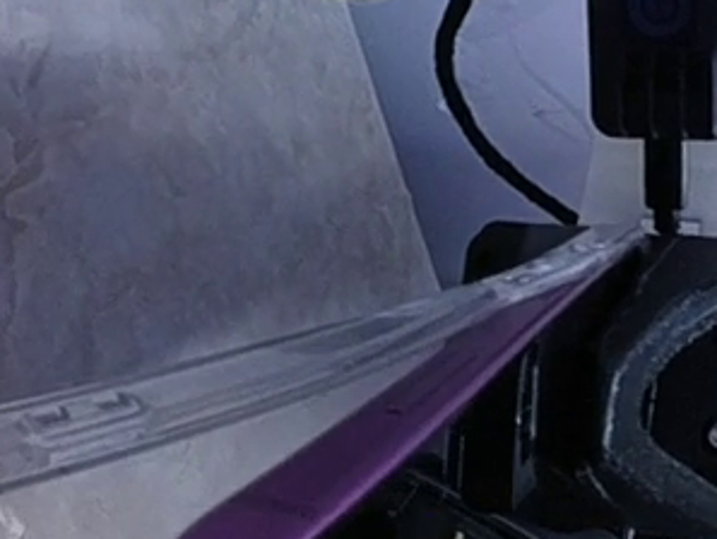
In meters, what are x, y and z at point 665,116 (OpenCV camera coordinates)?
(0.070, -0.034, 0.182)

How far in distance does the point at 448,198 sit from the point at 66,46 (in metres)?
0.43

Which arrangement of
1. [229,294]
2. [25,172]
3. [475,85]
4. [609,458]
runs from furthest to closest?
[475,85], [229,294], [25,172], [609,458]

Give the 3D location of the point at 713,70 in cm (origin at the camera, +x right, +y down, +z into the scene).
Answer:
(7.9, -4.4, 17.4)

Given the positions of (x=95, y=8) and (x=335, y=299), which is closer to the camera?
(x=95, y=8)

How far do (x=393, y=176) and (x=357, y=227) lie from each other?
105mm

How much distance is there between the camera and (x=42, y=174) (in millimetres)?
232

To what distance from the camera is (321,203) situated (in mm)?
427

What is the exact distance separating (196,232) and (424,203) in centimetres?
36.8

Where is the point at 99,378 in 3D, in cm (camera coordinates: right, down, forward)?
(-7.4, 3.2, 23.4)

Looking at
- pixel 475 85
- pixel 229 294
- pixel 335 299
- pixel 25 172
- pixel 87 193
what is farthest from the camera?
pixel 475 85

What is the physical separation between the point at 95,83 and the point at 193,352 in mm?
94

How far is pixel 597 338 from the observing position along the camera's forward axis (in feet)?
0.45

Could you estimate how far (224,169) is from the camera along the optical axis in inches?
13.34

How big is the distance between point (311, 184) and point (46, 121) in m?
0.20

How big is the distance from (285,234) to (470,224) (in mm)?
297

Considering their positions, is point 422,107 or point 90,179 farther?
point 422,107

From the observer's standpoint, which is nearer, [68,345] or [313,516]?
[313,516]

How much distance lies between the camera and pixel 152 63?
0.995 ft

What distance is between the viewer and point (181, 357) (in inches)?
10.86

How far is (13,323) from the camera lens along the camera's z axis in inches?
8.17

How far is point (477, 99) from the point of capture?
63.3cm

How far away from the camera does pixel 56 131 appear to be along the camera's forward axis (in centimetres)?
24.2
